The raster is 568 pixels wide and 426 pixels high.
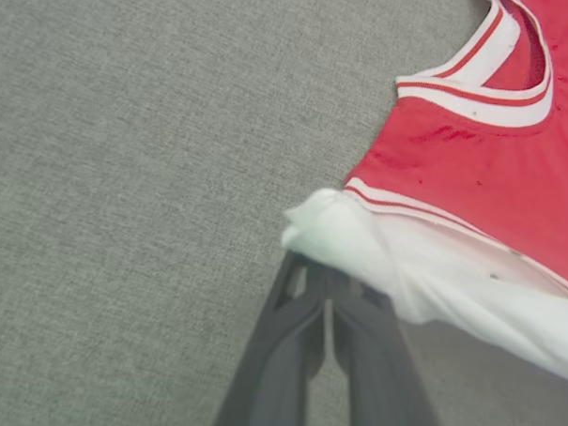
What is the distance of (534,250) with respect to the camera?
7.85 inches

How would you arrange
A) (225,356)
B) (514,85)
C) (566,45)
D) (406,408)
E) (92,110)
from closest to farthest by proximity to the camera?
(406,408)
(225,356)
(92,110)
(514,85)
(566,45)

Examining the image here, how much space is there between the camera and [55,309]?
16.6 cm

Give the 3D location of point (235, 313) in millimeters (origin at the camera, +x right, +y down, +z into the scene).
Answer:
(-18, 37, 175)

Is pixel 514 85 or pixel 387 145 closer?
pixel 387 145

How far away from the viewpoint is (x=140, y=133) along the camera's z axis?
0.635 ft

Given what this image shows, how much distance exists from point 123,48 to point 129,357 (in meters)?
0.129

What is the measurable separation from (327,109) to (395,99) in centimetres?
3.9

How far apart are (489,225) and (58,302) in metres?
0.172

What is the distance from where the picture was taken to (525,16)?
0.271 m

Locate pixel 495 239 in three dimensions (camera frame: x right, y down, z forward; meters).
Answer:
(0.093, 0.012, 0.194)

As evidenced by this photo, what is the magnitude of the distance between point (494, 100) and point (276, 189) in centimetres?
13.0

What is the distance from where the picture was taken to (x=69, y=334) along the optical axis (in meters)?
0.164

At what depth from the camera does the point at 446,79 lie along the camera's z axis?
0.762 ft

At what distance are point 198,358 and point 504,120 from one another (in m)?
0.188

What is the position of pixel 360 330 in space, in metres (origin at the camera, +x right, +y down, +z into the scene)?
(0.012, 0.019, 0.074)

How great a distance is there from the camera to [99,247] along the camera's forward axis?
175 millimetres

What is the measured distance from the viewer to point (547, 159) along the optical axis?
0.229 metres

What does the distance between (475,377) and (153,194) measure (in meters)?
0.151

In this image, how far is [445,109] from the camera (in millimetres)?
224

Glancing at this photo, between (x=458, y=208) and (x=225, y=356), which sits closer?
(x=225, y=356)

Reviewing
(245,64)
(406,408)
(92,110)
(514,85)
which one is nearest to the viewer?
(406,408)
